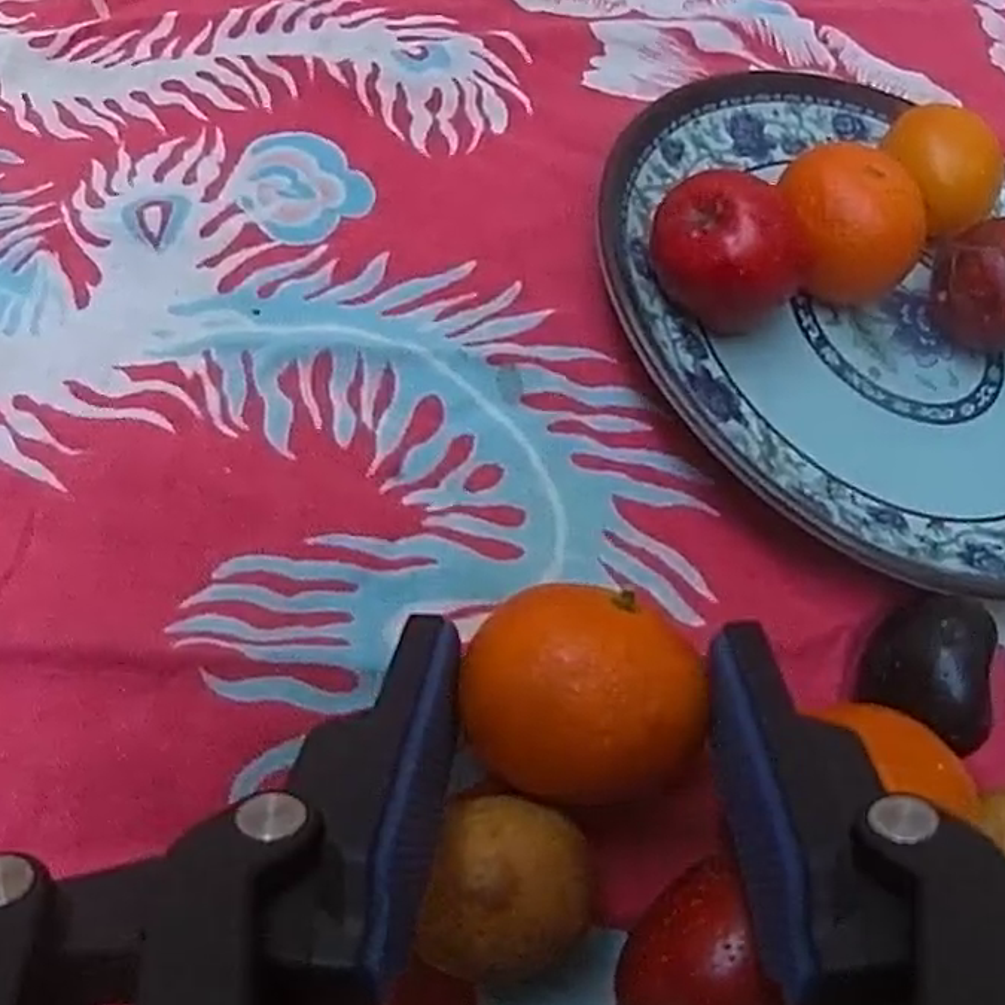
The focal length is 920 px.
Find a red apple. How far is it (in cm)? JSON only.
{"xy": [727, 256], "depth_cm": 16.4}
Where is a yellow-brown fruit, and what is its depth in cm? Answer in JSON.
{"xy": [503, 891], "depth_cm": 9.8}
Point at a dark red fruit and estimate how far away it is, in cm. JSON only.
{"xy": [998, 283], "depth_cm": 18.1}
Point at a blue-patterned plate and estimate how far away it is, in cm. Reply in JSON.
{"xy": [853, 496], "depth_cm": 16.5}
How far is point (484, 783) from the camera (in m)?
0.12
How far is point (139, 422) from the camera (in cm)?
14.5
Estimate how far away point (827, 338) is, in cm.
18.9
